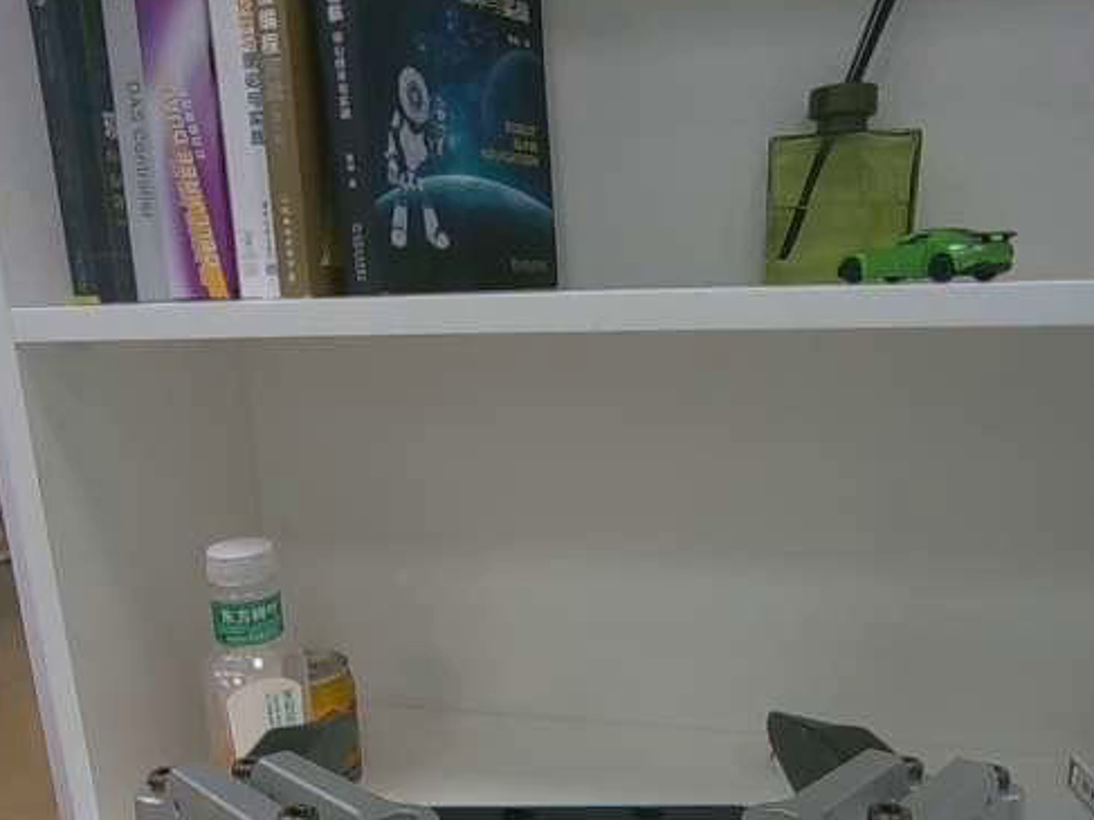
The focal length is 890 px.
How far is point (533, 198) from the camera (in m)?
0.588
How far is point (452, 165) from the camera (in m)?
0.519
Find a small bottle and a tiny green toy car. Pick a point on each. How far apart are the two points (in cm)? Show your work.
Small bottle: at (841, 178), depth ≈ 54.8 cm
Tiny green toy car: at (942, 254), depth ≈ 39.8 cm
Gap across the image ≈ 9.4 cm
Depth gap = 54.8 − 39.8 = 15.0 cm
Straight-line distance = √(gap across the image² + depth gap²) = √(9.4² + 15.0²) = 17.7 cm
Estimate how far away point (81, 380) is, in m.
0.523
